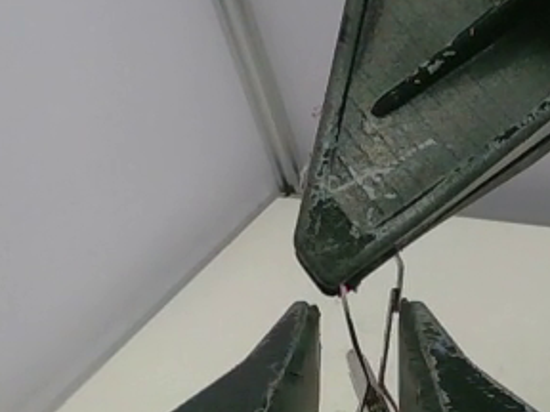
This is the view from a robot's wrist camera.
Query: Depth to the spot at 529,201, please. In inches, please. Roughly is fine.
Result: Roughly 33 in.
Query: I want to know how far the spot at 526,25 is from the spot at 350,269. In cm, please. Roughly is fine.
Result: I get 6 cm.
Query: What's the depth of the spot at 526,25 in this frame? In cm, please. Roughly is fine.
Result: The spot at 526,25 sits about 15 cm away.
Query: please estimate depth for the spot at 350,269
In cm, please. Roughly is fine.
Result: Around 14 cm.
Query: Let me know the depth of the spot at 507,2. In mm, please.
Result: I'd estimate 147 mm.
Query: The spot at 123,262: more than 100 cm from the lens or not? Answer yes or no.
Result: No.
